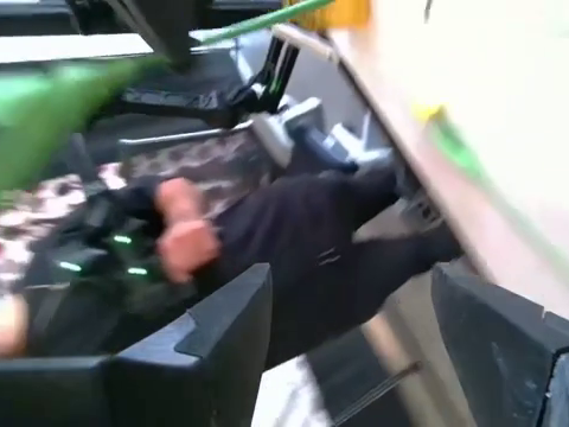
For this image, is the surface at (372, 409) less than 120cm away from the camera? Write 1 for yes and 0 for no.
0
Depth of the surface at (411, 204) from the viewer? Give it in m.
Somewhere near 0.562m.
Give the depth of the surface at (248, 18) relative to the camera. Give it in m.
0.659m from the camera.
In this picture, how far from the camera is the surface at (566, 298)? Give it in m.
It's 0.438m away.
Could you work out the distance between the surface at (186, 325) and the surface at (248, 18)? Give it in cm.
roughly 68.7cm
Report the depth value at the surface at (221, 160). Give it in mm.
Depth: 2131mm.
